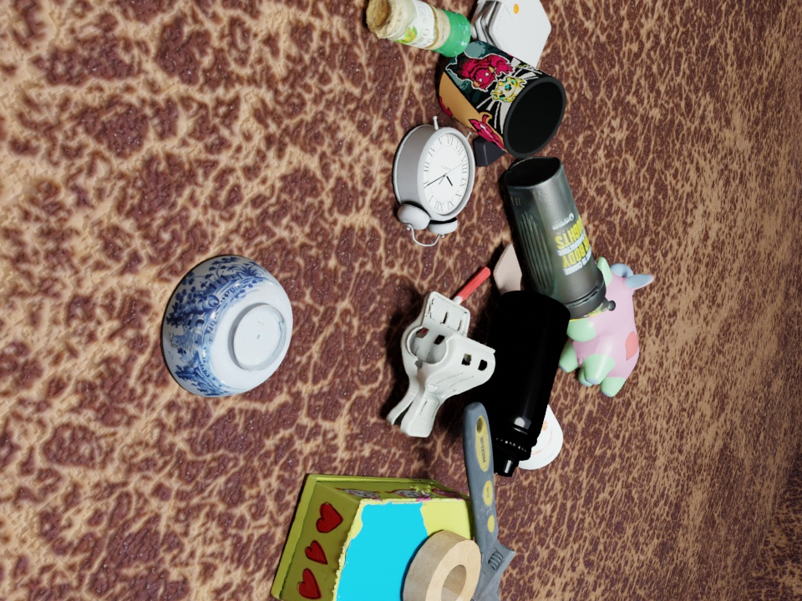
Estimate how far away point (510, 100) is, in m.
0.728
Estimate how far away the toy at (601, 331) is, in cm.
110.1
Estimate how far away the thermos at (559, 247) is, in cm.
93.9
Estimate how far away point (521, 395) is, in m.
0.829
